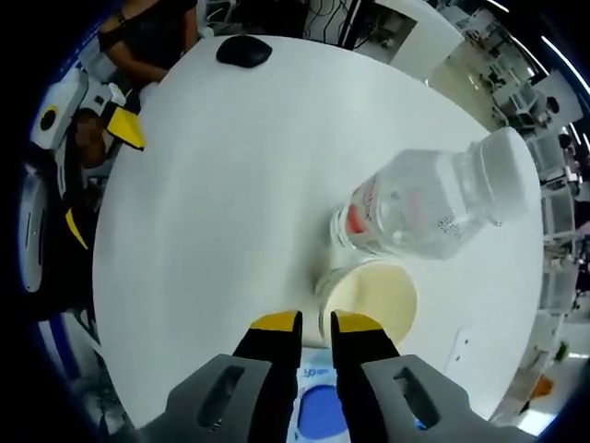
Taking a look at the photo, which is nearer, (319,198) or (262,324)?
(262,324)

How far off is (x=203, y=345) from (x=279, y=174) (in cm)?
21.5

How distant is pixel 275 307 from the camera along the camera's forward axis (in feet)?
0.616

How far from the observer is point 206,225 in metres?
0.186

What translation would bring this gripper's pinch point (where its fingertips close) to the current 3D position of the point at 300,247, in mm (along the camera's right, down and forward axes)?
(-25, -32, 73)

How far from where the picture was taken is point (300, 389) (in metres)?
0.160

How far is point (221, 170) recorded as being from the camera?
196 mm

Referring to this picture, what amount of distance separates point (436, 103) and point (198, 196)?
43.9cm

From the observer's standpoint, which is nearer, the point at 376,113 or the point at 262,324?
the point at 262,324

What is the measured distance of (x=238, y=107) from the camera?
0.208 m

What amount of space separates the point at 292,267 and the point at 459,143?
36.9cm

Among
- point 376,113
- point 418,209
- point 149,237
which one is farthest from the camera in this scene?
point 376,113

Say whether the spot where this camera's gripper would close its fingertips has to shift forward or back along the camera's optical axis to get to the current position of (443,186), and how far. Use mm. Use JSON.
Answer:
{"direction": "back", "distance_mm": 59}

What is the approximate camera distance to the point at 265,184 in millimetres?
203

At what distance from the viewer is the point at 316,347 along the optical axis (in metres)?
0.186

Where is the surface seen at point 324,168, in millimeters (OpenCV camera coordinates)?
(13, -64, 216)

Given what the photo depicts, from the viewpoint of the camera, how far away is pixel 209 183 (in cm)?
19.2

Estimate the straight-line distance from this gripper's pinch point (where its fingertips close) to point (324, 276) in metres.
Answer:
0.072

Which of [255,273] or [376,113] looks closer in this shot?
[255,273]

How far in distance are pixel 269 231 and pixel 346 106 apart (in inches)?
7.70

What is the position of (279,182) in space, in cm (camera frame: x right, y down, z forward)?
(-3.6, -4.6, 20.5)

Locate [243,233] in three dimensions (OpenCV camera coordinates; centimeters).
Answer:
(-7.1, 0.9, 19.2)

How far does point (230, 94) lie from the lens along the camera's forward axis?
0.685 ft

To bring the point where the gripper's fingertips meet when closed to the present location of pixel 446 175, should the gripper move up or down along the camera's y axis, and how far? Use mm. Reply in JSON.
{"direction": "up", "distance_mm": 76}

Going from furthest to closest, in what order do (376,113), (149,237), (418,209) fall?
(376,113) → (149,237) → (418,209)

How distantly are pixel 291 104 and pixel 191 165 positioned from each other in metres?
0.147

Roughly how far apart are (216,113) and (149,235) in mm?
174
